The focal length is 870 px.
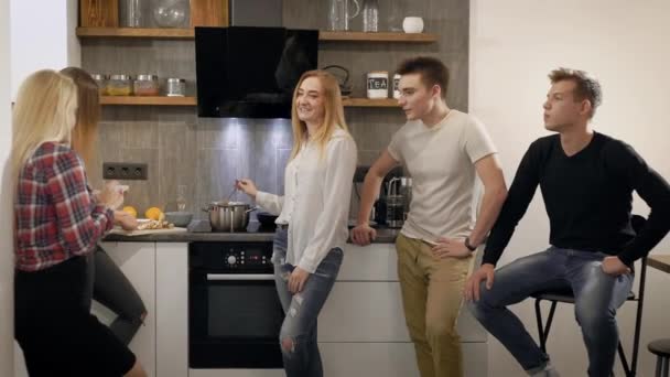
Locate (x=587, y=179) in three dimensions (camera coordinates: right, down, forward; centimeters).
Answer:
(99, -4, 341)

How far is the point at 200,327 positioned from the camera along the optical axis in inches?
161

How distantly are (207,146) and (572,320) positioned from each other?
210 cm

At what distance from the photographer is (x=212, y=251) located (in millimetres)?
4047

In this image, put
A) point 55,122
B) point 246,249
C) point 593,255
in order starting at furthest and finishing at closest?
point 246,249, point 593,255, point 55,122

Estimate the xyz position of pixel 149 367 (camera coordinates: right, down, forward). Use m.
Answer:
(-0.86, 0.83, 4.04)

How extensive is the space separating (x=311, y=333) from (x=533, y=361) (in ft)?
3.02

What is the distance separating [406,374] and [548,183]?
119 centimetres

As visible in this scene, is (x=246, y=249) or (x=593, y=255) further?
(x=246, y=249)

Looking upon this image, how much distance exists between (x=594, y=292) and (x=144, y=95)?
243 centimetres

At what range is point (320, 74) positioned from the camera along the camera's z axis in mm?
3566

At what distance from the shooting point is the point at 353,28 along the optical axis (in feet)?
15.0

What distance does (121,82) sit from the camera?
14.5 ft

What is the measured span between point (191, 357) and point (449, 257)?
1.34 meters

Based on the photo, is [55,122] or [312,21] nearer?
[55,122]

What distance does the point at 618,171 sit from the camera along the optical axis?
3.34 metres

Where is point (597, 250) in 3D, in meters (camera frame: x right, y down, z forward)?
(1.03, 0.24, 3.43)

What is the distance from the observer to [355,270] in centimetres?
406

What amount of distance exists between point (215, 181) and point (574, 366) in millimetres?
2098

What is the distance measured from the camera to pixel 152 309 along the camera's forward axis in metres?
4.02

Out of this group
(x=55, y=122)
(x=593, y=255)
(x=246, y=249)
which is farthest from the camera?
(x=246, y=249)

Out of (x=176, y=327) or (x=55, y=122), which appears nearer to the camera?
(x=55, y=122)

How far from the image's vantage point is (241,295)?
4.08 m
